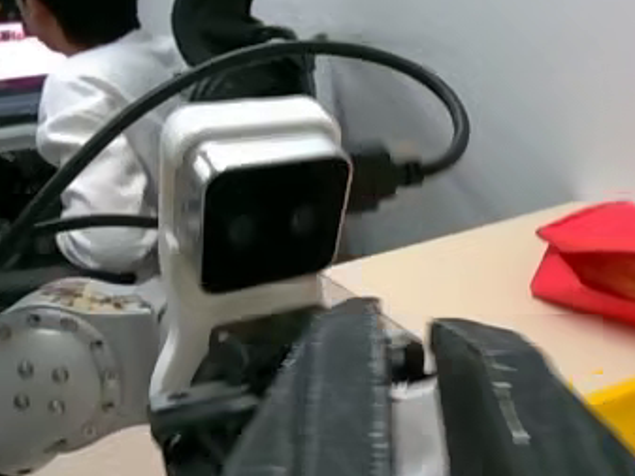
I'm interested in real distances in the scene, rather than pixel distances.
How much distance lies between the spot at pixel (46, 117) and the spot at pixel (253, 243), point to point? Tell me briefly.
Approximately 97.0 centimeters.

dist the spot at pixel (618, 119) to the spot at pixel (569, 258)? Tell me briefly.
27.7 centimeters

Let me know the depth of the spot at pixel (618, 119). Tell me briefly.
About 87.4 centimeters from the camera.

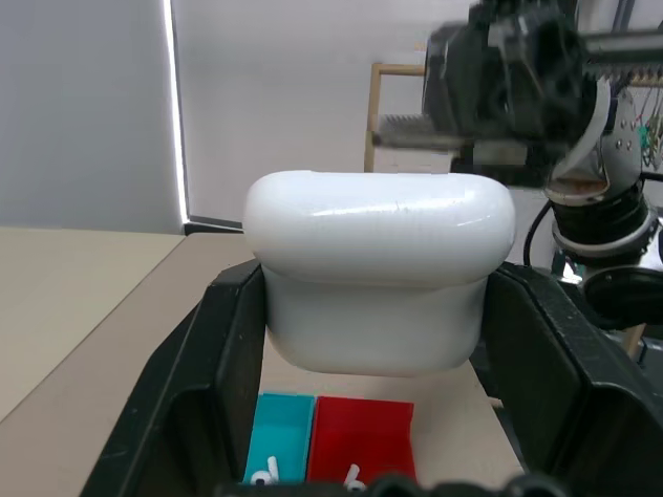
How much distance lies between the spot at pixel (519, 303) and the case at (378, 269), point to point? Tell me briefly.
Approximately 2.7 centimeters.

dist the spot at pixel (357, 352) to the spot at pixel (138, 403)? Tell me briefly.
4.8 centimeters

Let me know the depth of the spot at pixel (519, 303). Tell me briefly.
About 7.7 centimeters from the camera.

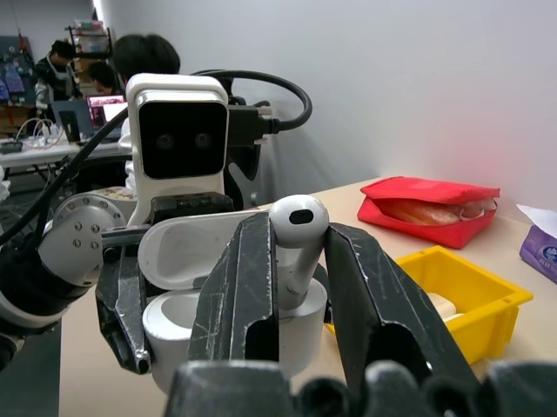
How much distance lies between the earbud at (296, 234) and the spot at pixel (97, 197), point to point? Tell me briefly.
Approximately 19.1 centimeters.

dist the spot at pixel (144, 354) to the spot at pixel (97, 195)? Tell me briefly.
17.4 centimeters

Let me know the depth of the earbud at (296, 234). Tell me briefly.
About 9.3 centimeters from the camera.

